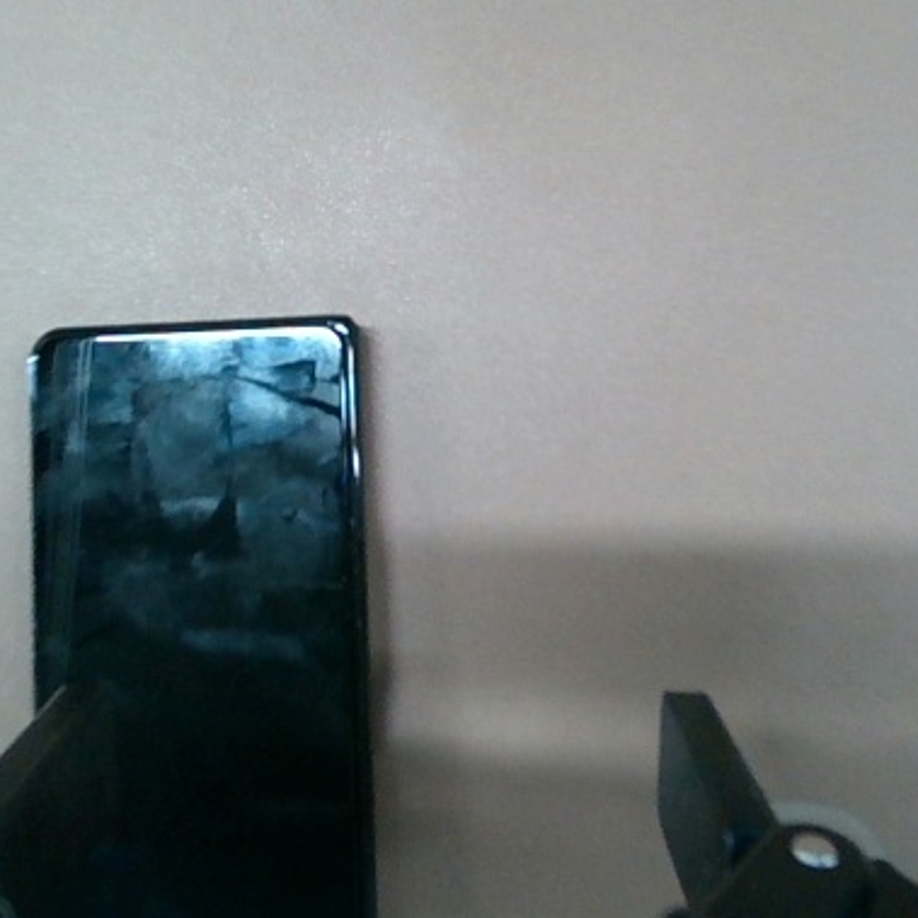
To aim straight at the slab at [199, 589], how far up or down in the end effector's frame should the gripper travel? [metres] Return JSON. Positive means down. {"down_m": -0.011}
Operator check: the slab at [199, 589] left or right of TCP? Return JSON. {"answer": "left"}
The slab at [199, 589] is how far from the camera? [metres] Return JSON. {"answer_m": 0.196}
